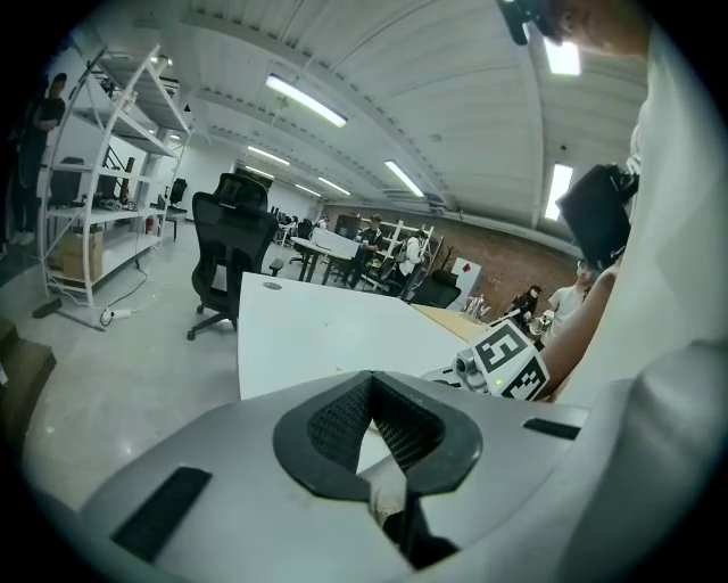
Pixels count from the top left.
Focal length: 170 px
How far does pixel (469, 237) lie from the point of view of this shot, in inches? 146.6 in, roughly.
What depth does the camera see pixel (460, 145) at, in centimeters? 188.2 cm or so.
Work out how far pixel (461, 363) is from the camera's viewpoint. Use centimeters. Somewhere near 20.1 cm.
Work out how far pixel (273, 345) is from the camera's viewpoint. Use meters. Around 0.269 m.
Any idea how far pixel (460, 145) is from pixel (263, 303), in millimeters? 3033 mm or so.
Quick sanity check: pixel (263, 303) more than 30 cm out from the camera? yep
